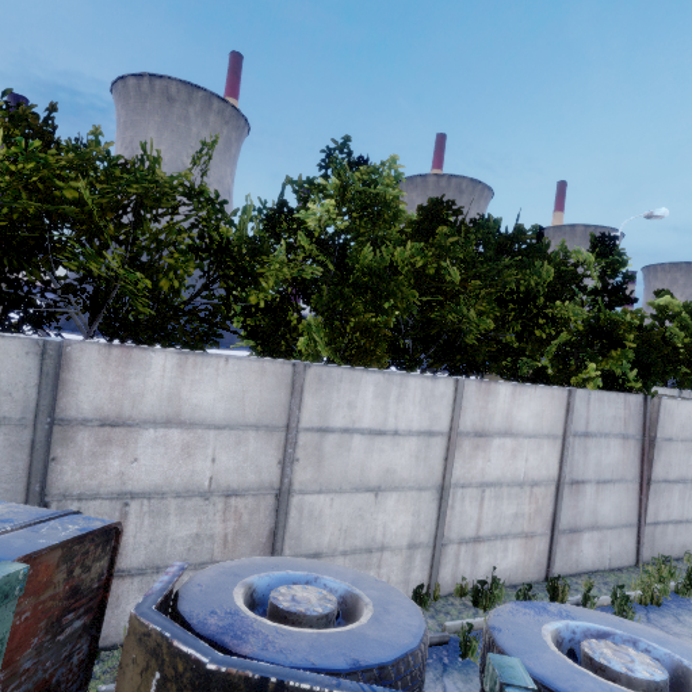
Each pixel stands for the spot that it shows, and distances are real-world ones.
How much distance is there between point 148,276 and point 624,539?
10880 millimetres

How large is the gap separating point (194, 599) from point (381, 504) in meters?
5.01

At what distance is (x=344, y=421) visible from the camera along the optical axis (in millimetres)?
6397

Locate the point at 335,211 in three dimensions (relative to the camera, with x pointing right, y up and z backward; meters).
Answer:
(-0.19, 2.42, -7.77)

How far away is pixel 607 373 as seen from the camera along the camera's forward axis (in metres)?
12.5

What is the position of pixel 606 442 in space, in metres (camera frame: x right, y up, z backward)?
(5.50, -2.03, -9.12)

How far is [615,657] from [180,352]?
5.00 meters

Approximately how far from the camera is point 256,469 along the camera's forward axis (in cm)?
598

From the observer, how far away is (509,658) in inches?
46.8

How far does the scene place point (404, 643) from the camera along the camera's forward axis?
1.92 meters

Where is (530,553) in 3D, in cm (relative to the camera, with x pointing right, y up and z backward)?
(347, -389, -815)

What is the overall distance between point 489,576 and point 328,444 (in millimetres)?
4167

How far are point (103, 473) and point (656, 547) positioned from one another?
11.3m

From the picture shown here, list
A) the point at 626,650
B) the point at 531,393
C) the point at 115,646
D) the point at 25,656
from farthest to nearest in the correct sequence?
the point at 531,393, the point at 115,646, the point at 626,650, the point at 25,656

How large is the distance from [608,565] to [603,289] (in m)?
7.43

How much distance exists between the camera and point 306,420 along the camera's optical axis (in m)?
6.16

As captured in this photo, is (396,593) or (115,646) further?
(115,646)

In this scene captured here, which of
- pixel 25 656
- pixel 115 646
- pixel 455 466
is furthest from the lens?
pixel 455 466

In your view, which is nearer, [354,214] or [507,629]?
[507,629]

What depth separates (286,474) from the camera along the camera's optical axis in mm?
6097

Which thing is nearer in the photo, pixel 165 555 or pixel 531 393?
pixel 165 555

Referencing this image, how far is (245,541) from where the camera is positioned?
5977mm

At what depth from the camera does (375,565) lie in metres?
6.81
